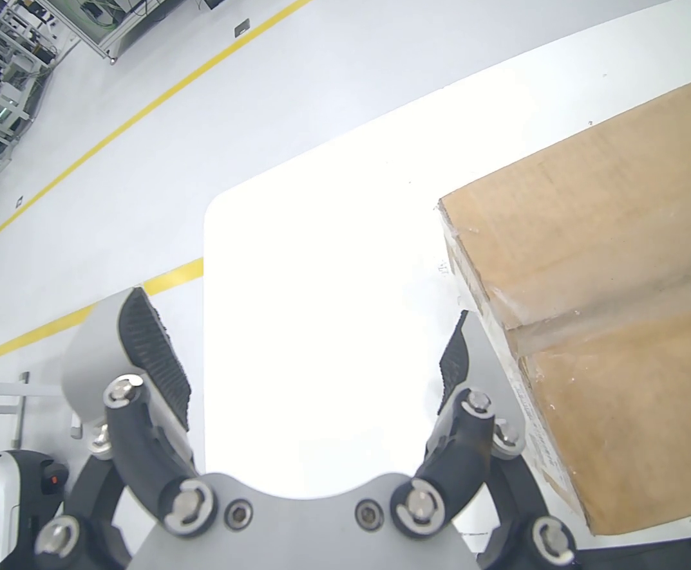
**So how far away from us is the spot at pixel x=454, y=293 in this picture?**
Approximately 39.2 cm

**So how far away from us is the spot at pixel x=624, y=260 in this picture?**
Approximately 20.3 cm

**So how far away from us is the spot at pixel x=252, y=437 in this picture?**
Approximately 42.3 cm

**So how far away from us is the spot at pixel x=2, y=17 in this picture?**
Approximately 293.5 cm

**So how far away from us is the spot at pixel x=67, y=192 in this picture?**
Approximately 216.8 cm

